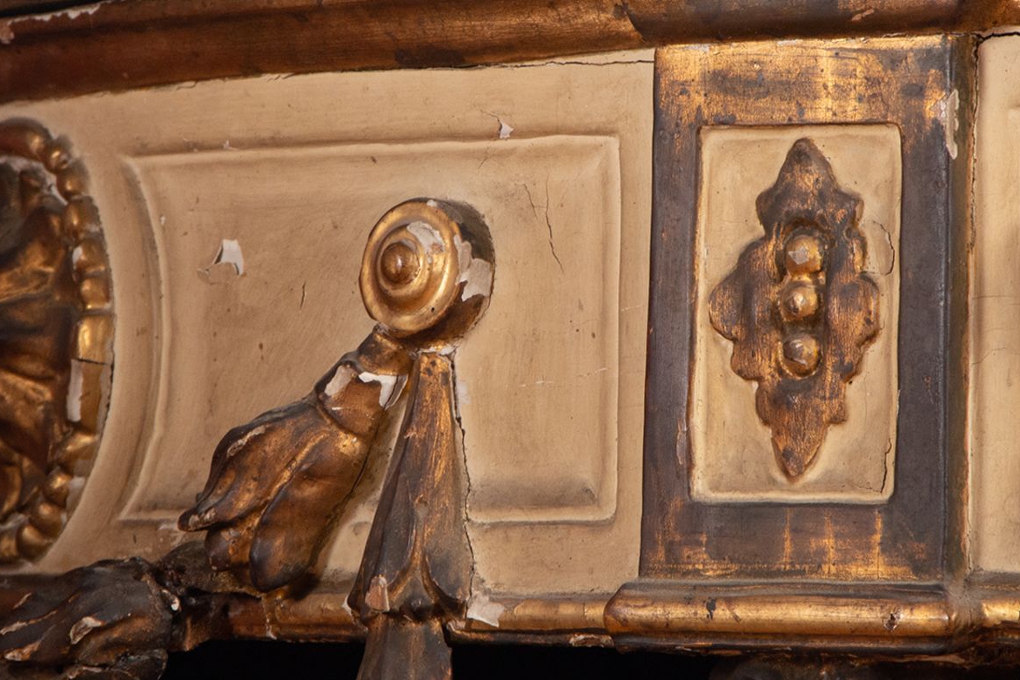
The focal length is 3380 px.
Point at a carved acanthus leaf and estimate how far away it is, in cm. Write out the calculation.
Position in the image: (798, 306)
Edge pixels: (792, 476), (808, 143)
Apparent size = sqrt((808 - 792)^2 + (476 - 143)^2) = 333 px
Real size: about 8.2 cm
Distance = focal length * real size / apparent size = 3380 * 8.2 / 333 = 83.2 cm
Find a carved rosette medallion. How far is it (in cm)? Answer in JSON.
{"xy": [6, 343], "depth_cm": 93.7}
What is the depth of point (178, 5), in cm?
89.6
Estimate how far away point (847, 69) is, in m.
0.829
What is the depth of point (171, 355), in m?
0.930
